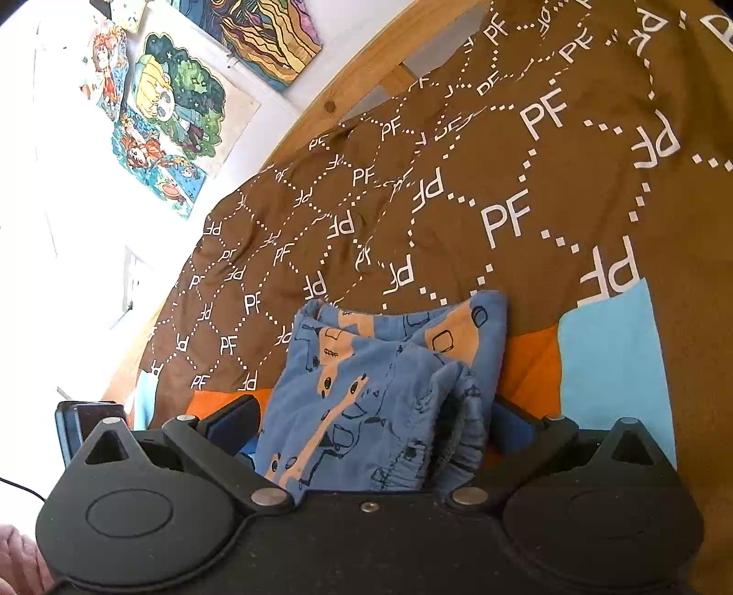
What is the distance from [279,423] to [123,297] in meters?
1.91

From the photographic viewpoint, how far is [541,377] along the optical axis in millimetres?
133

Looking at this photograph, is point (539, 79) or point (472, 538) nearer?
point (472, 538)

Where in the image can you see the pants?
(383, 389)

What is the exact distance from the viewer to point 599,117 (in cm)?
13.2

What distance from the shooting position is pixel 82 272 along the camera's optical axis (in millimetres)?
1228

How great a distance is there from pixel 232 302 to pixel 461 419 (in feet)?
1.30

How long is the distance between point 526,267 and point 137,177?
3.599 feet

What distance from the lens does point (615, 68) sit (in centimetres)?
11.6

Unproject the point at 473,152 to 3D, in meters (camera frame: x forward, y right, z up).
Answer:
(0.202, 0.068, 0.108)

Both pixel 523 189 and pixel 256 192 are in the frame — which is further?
pixel 256 192

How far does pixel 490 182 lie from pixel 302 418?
20.2cm

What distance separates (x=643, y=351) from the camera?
0.317 feet

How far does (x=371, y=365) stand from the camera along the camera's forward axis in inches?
8.61

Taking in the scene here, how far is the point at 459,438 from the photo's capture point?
0.390 feet

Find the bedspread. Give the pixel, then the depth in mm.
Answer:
(527, 183), 170 mm

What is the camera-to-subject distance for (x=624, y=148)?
0.12 meters

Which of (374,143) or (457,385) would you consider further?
(374,143)

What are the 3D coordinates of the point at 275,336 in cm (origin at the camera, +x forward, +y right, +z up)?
(40.6, -11.8, -2.6)
